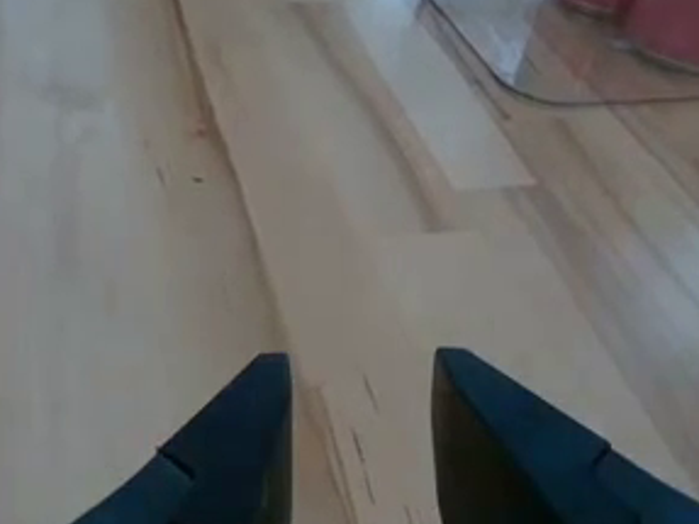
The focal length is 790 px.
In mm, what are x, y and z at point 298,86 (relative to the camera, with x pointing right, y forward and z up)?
(-26, 393, 87)

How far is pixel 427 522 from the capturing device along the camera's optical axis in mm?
232

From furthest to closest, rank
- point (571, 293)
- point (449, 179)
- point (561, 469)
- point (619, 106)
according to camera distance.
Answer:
point (619, 106)
point (449, 179)
point (571, 293)
point (561, 469)

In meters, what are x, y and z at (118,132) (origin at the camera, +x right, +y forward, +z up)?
(-0.102, 0.341, 0.057)

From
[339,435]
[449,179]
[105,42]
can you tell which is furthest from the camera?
[105,42]

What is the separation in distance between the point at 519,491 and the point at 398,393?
0.19m

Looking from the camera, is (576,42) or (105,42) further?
(576,42)

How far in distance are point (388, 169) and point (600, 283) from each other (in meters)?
0.10

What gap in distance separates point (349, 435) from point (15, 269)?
0.13 metres

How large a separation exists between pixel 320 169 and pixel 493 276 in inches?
3.46

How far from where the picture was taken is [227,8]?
0.44 m

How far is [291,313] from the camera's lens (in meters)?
0.28

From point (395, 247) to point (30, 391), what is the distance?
14.8 cm

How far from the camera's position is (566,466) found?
2.89 inches

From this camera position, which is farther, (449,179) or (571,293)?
(449,179)

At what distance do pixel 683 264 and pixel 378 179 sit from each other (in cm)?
13.0

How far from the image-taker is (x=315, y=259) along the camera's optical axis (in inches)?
11.97

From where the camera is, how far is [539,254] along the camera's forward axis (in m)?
0.33

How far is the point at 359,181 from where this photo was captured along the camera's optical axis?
1.129 feet

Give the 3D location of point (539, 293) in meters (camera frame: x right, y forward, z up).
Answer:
(0.072, 0.313, -0.012)

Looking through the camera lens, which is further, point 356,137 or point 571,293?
point 356,137

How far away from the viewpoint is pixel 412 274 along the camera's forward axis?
1.011 feet

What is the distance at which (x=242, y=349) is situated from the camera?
265 millimetres
